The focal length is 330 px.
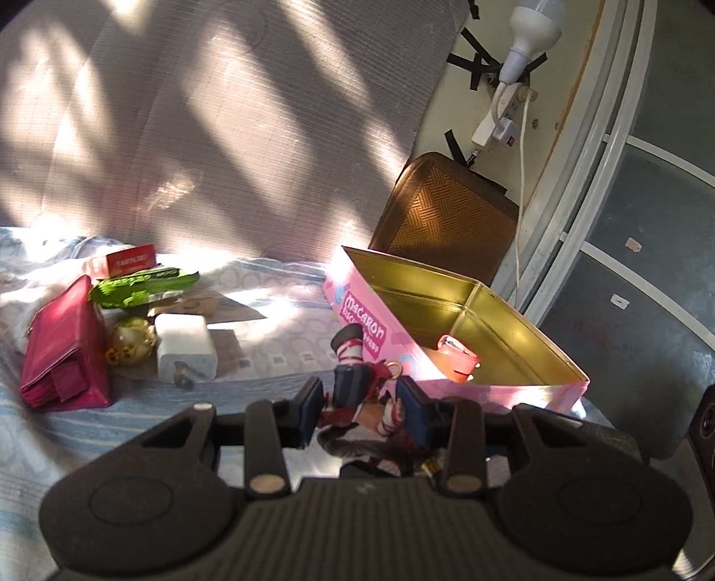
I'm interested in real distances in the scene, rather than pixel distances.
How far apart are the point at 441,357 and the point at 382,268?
0.662 feet

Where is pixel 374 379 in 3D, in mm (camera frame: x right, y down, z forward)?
(4, 32, 147)

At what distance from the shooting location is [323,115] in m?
0.38

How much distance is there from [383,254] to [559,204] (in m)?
0.48

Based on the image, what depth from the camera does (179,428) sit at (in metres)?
0.08

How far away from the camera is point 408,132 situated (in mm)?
449

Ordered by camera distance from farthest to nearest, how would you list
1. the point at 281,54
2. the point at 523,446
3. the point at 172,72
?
the point at 281,54 → the point at 172,72 → the point at 523,446

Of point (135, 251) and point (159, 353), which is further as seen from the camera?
point (135, 251)

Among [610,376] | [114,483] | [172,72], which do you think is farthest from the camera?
[610,376]

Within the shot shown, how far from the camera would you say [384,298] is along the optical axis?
1.800 feet

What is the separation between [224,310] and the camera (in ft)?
1.12

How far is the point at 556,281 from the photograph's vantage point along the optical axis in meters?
0.64

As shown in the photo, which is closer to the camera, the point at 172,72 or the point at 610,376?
the point at 172,72

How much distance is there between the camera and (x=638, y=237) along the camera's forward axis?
0.49 meters

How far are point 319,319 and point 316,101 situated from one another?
0.926 ft

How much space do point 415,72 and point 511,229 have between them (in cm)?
40.5

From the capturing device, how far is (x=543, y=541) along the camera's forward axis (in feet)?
0.13

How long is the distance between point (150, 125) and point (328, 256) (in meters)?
0.33

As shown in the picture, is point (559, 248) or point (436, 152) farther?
point (559, 248)

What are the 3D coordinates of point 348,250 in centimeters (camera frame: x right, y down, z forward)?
(-2.5, -8.5, 49.4)

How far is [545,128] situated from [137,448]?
829mm

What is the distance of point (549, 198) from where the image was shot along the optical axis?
65.6 cm

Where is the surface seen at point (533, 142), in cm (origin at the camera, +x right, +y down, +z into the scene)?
(36.9, -36.1, 59.7)
